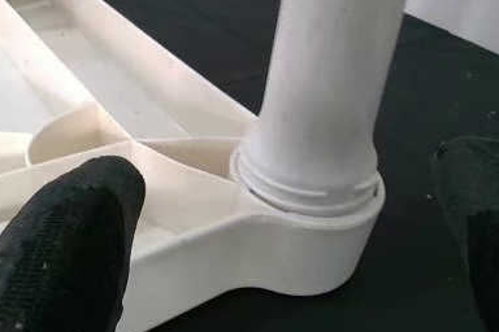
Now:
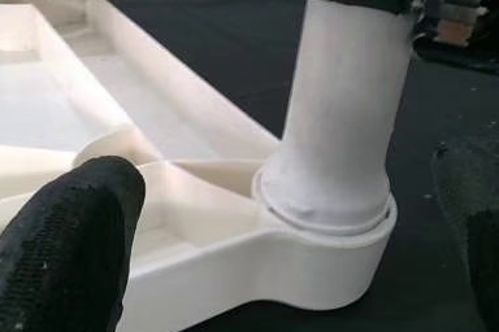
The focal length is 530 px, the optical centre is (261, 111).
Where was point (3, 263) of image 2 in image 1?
on the gripper
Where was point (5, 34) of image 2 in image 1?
out of view
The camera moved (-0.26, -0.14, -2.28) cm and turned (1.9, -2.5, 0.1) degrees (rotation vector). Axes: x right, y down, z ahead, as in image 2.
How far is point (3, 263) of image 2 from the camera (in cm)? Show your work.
Same point in image 1: it moves with the camera, so can't triangulate
Depth ≈ 6.5 cm
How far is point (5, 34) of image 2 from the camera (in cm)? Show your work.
Same point in image 1: out of view, so can't triangulate
Depth ≈ 34.7 cm
